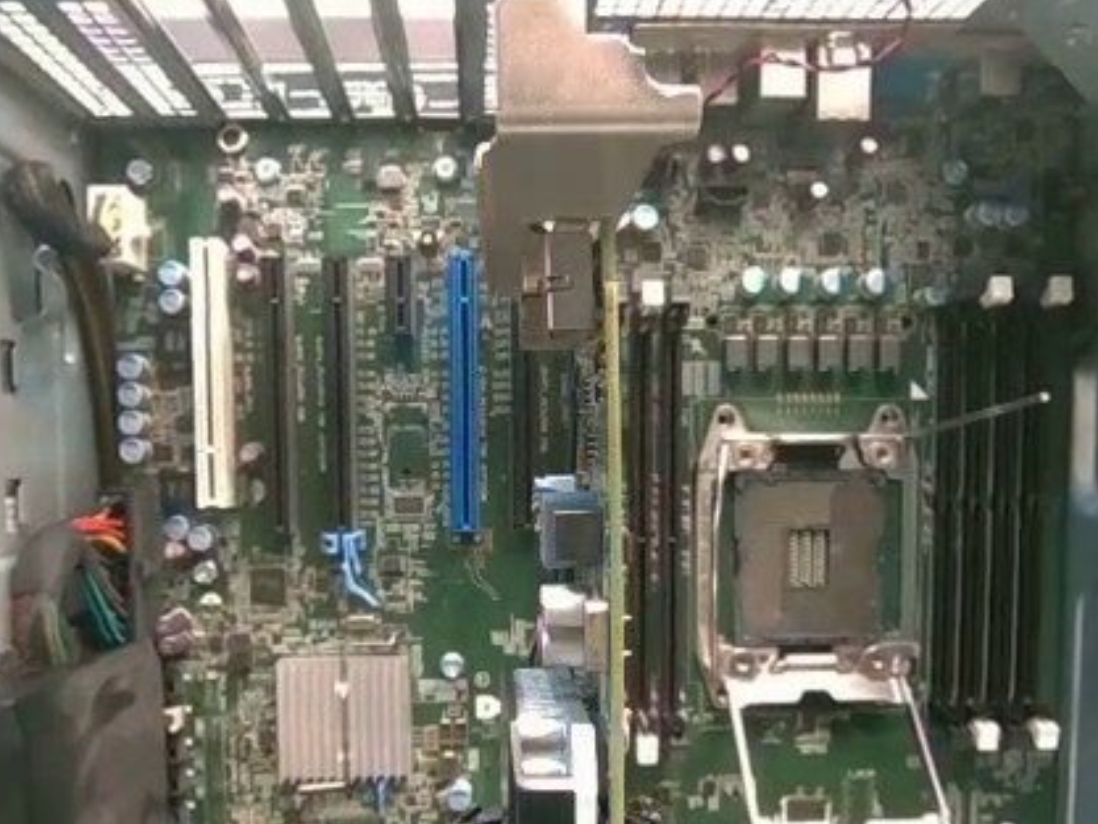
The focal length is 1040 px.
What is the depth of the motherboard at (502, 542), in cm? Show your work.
Real size ≈ 30.3 cm
Opposite edges: (157, 571), (1054, 497)
Size in pixels = √((1054 − 157)² + (571 − 497)²) = 900 px
Distance = focal length × real size / size in pixels = 1040 × 30.3 / 900 = 35.0 cm
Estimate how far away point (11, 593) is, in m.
0.278
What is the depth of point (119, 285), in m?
0.337
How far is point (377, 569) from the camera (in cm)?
34.8
